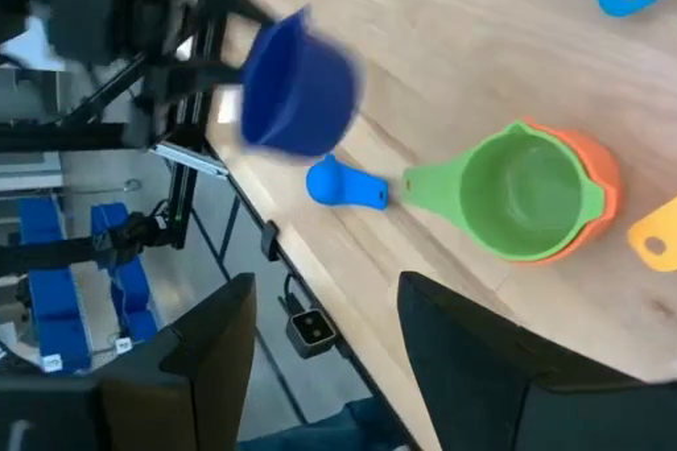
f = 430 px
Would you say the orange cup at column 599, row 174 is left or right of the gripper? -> Going by the photo, right.
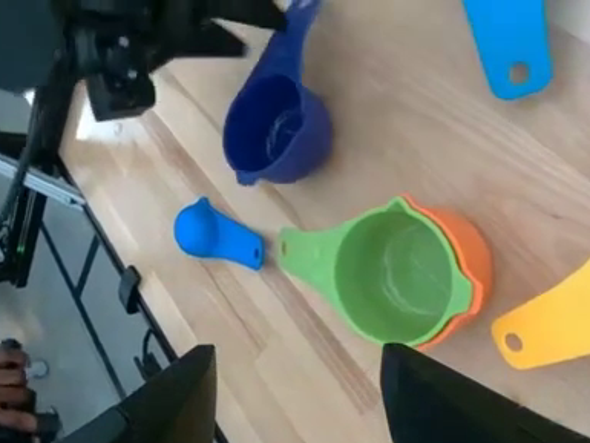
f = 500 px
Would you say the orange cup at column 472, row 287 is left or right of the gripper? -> Going by the photo, right.
